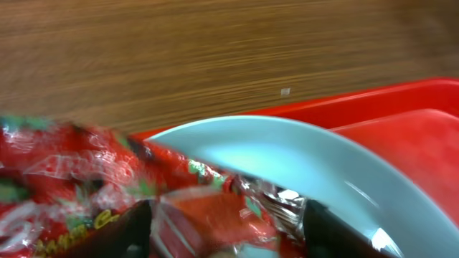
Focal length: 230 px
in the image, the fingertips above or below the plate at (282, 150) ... below
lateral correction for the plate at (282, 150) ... right
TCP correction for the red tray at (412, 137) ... right 108 millimetres, up 9 millimetres
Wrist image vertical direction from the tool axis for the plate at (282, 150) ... up
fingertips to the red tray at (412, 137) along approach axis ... 49 millimetres
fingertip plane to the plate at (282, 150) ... 31 millimetres
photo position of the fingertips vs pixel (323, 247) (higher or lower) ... higher
